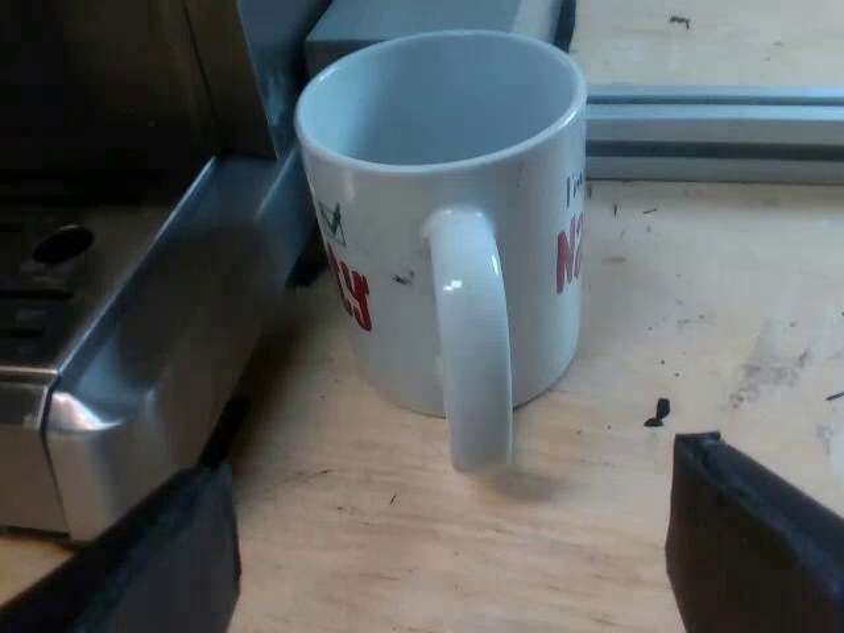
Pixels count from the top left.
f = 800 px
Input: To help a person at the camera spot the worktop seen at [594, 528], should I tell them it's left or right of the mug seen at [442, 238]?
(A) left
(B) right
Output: (B) right
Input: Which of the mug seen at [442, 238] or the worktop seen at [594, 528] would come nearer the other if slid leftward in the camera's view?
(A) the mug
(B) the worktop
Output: (B) the worktop
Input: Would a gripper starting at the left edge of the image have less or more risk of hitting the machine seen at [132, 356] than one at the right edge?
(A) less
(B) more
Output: (B) more
